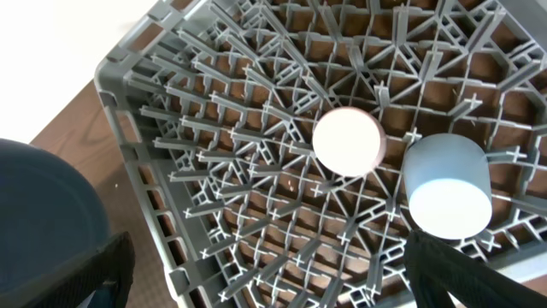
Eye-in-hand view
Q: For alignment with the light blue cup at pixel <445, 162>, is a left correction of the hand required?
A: no
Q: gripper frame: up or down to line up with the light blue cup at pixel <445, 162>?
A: down
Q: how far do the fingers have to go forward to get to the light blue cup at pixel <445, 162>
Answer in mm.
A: about 138 mm
